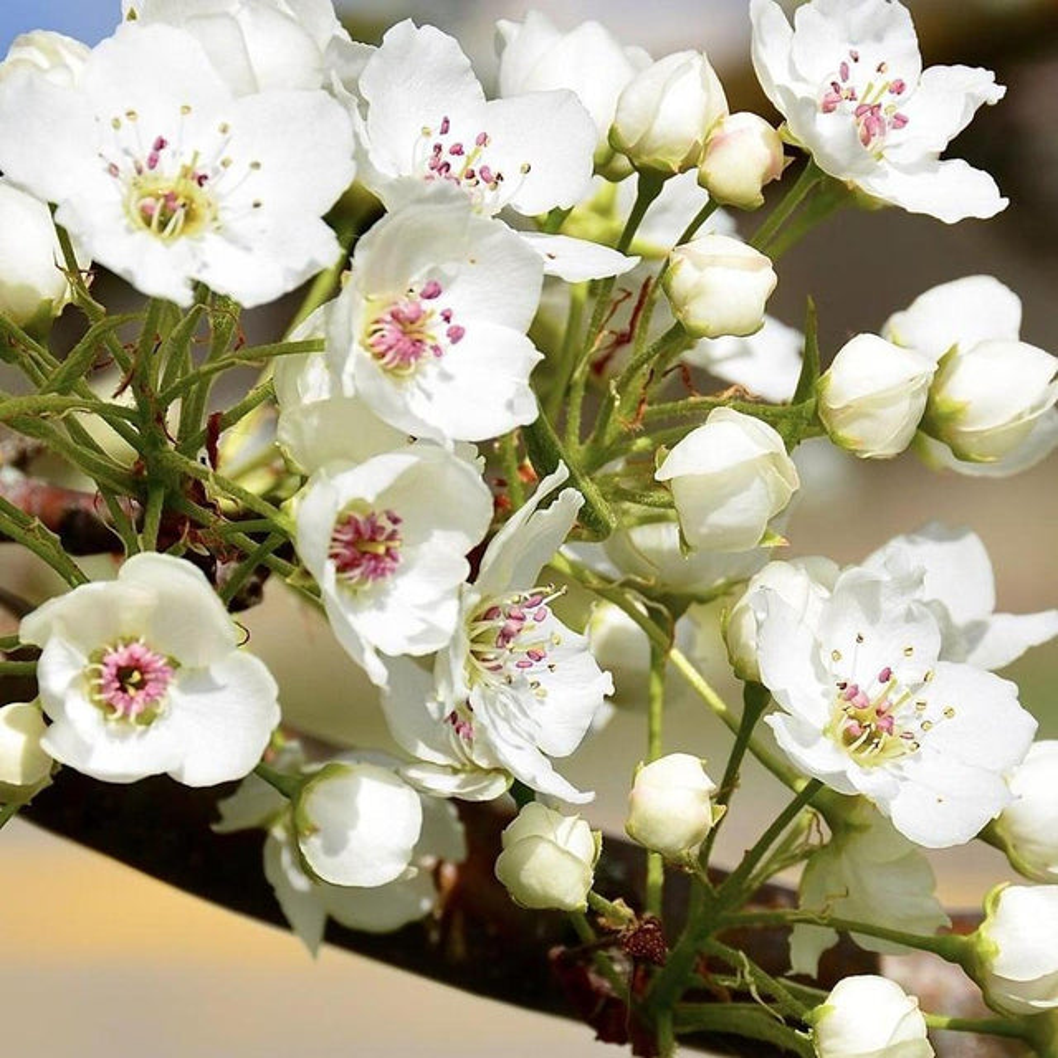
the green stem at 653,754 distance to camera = 19.7 cm.
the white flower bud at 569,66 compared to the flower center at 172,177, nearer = The flower center.
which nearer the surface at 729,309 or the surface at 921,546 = The surface at 729,309.
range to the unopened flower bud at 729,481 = 17.9 cm.
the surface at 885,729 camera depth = 18.7 cm.
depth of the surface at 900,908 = 19.7 cm.
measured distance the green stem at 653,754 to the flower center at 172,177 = 5.6 cm.
